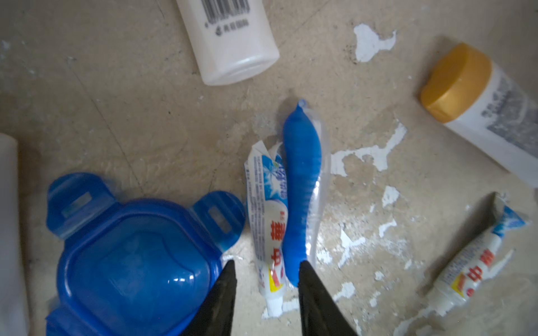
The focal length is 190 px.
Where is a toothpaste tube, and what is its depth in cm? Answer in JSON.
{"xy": [264, 167], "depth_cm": 10.6}
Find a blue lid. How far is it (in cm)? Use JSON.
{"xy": [139, 265], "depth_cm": 10.9}
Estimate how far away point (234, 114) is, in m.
0.111
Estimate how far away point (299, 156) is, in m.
0.107
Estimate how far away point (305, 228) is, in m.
0.113
